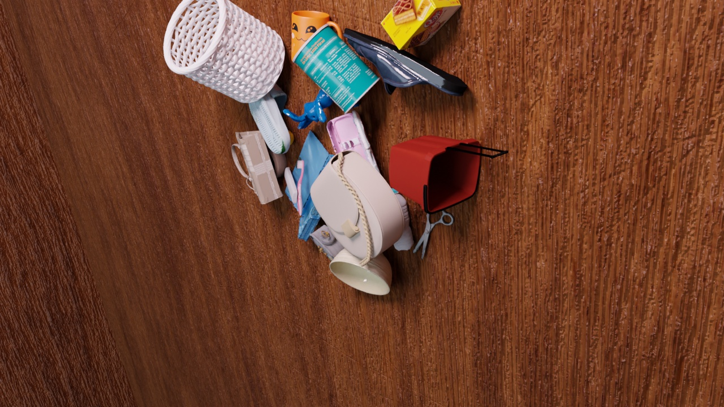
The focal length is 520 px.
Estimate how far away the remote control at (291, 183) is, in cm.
129.9
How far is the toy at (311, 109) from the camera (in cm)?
112.5
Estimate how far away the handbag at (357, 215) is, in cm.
106.1
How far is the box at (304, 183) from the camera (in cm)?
127.5
